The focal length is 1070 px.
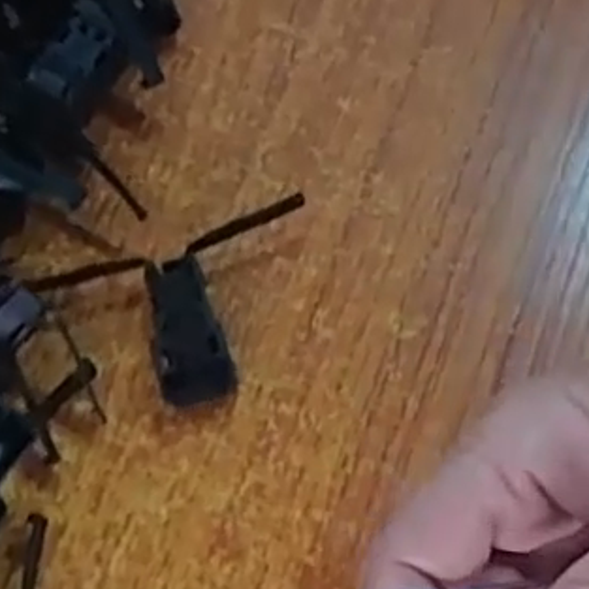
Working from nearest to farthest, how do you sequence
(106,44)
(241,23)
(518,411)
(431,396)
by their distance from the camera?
(518,411) → (431,396) → (106,44) → (241,23)

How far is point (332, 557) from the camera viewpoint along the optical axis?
0.282 meters

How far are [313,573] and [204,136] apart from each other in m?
0.145

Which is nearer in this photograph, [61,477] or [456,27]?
[61,477]

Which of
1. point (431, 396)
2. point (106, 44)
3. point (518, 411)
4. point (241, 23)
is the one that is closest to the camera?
point (518, 411)

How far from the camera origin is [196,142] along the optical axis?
347 mm

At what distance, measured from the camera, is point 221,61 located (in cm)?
36.4

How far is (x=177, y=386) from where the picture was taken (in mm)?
299

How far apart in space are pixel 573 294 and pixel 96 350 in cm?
14.1

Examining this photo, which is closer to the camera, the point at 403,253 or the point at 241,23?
the point at 403,253

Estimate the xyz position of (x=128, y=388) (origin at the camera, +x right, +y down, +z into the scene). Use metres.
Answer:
(-0.048, 0.027, 0.312)

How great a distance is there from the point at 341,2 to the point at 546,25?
69 millimetres

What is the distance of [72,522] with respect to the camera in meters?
0.295

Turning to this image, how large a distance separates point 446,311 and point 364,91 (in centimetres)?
8.4

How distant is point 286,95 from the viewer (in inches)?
13.76

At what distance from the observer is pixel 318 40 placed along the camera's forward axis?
360 millimetres

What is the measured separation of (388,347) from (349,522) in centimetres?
5.3

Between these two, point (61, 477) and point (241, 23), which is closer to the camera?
point (61, 477)

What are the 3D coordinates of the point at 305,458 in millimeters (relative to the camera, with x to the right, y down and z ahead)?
(3, 46, 296)

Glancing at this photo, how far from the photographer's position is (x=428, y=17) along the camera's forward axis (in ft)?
1.172

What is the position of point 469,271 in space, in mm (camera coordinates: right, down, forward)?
(52, -7, 315)

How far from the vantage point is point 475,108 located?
1.121ft

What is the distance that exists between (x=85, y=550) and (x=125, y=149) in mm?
130
